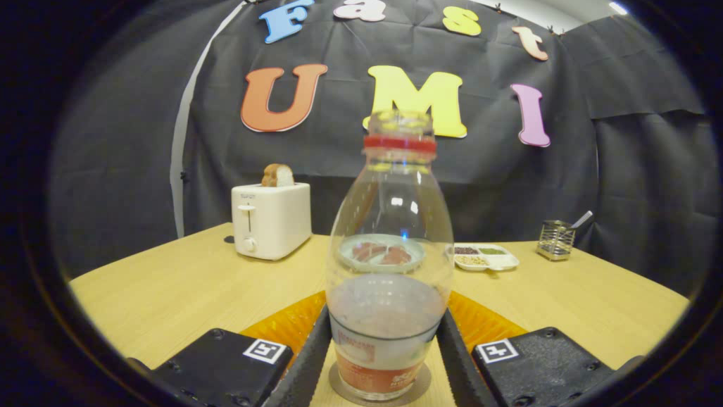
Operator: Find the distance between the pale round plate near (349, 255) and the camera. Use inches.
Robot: 3.6
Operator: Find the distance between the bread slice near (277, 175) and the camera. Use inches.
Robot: 19.5
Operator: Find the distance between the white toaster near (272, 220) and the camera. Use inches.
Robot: 16.2
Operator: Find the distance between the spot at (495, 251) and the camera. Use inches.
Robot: 19.3
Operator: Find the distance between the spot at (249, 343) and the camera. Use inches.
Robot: 2.7
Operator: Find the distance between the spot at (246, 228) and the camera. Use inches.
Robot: 16.0
